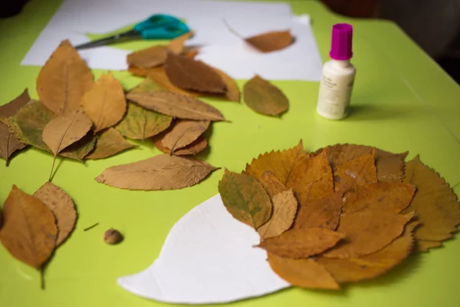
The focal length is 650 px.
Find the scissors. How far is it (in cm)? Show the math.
Pixel: (146, 31)
Opposite edges: (75, 47), (184, 23)
Span in pixels = sqrt((184 - 75)^2 + (47 - 23)^2) = 112 px
Real span: about 12.9 cm
Distance = focal length * real span / span in pixels = 650 * 12.9 / 112 = 74.9 cm
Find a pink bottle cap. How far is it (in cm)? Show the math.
Pixel: (341, 42)
Opposite edges: (340, 60), (343, 24)
Span in pixels = sqrt((343 - 340)^2 + (60 - 24)^2) = 36 px
Real span: about 3.1 cm
Distance = focal length * real span / span in pixels = 650 * 3.1 / 36 = 56.0 cm
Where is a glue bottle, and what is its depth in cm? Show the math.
Pixel: (337, 75)
Opposite edges: (331, 119), (344, 24)
Span in pixels = sqrt((344 - 331)^2 + (119 - 24)^2) = 96 px
Real span: about 8.6 cm
Distance = focal length * real span / span in pixels = 650 * 8.6 / 96 = 58.2 cm
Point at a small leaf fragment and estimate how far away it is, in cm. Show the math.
Pixel: (245, 199)
Opposite edges: (224, 173), (265, 221)
Span in pixels = sqrt((265 - 224)^2 + (221 - 173)^2) = 63 px
Real span: about 4.9 cm
Distance = focal length * real span / span in pixels = 650 * 4.9 / 63 = 50.6 cm
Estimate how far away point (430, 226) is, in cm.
48.7
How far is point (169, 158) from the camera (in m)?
0.54
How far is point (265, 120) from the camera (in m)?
0.61
